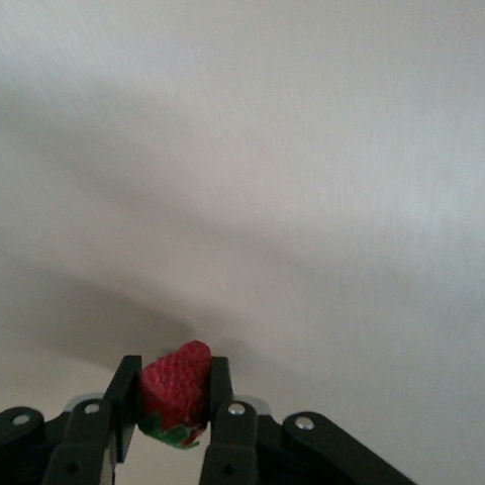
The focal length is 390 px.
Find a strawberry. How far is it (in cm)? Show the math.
Location: (174, 383)
Endpoints: (172, 444), (175, 351)
Span in pixels = √((175 − 172)² + (444 − 351)²) = 93 px
True span ≈ 3.1 cm
Distance = focal length × true span / span in pixels = 390 × 3.1 / 93 = 13.0 cm
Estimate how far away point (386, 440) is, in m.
0.182
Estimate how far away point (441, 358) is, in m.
0.171
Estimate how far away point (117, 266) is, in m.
0.167
